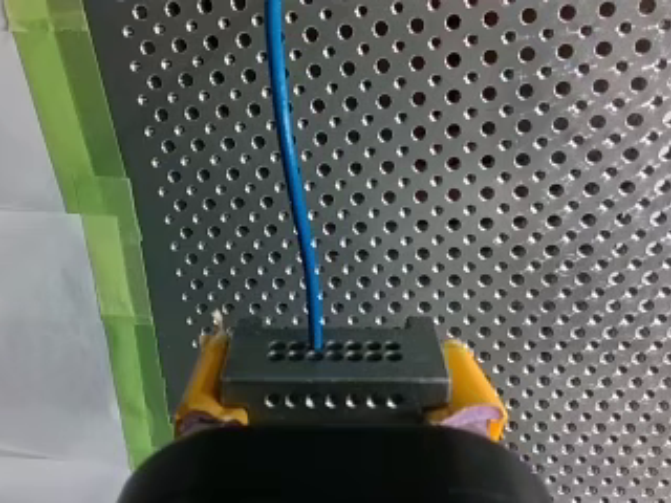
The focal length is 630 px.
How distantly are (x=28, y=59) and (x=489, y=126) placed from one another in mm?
288

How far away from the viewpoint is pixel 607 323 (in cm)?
42.1

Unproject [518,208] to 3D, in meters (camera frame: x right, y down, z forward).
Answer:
(0.114, -0.027, 0.396)

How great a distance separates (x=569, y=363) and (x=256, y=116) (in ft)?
0.881

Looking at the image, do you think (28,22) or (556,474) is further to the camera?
(556,474)

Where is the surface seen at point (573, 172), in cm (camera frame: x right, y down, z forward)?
(14.3, -4.7, 38.5)

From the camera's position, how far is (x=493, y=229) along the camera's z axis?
0.404 metres

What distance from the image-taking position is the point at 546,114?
1.215ft

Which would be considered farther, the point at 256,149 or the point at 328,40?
the point at 256,149

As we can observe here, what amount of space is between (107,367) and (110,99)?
0.215 m

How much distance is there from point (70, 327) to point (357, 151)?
268 mm

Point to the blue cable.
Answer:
(292, 158)

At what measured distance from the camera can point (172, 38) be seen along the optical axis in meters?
0.380

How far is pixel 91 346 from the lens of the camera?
0.491 meters

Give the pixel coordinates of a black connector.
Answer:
[334,367]

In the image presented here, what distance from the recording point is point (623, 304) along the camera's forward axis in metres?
0.414

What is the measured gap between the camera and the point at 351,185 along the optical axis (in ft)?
1.326

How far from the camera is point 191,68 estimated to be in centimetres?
38.6

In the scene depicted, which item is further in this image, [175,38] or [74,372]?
[74,372]
